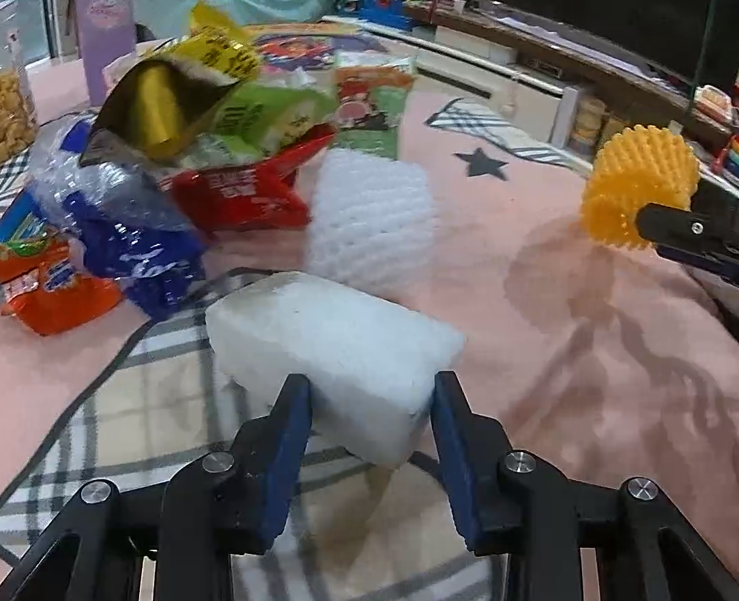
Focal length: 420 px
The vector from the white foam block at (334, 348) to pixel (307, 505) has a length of 5.6 cm.
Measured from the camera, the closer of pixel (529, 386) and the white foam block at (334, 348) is the white foam block at (334, 348).
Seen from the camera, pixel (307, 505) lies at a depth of 12.8 cm.
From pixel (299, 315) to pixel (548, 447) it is 11.0 cm.
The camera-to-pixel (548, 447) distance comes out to 15.0 cm.
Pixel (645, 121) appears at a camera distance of 109.5 cm.
